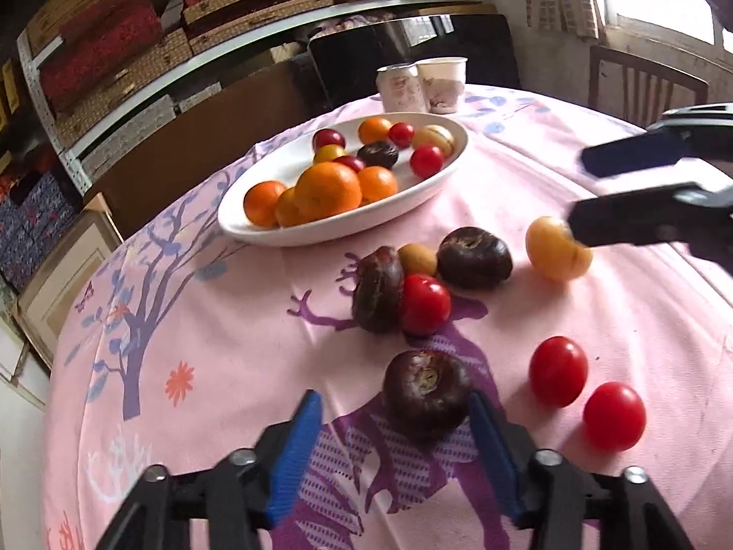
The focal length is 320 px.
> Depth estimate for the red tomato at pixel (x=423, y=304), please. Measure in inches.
Approximately 5.9 in.
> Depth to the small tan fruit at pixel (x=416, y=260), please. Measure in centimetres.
Approximately 16.8 cm.
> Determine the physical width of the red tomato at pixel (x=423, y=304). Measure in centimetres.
Approximately 2.6 cm.
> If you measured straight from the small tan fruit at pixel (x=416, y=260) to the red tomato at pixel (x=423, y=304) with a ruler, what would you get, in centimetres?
Approximately 3.1 cm.
